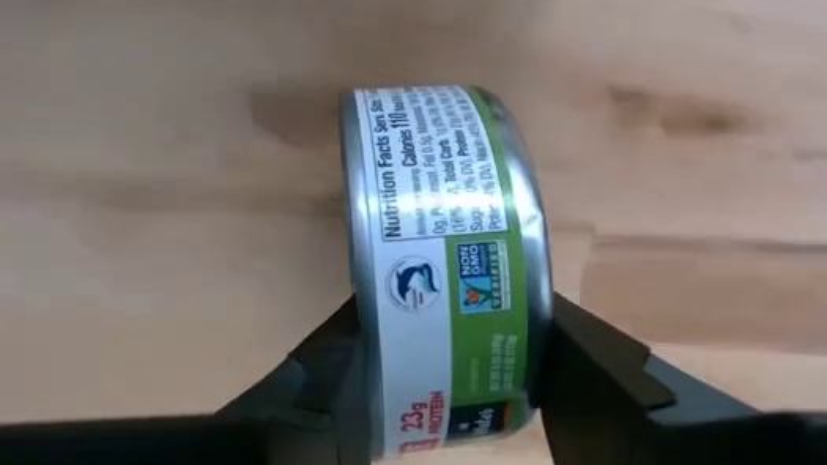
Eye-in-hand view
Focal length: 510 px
Q: Hey, how wide's the tin? I need it in centimetres. No need to be exact.
A: 4
Q: Tell me the actual length of the tin. I need it in centimetres. No need to be exact.
A: 7
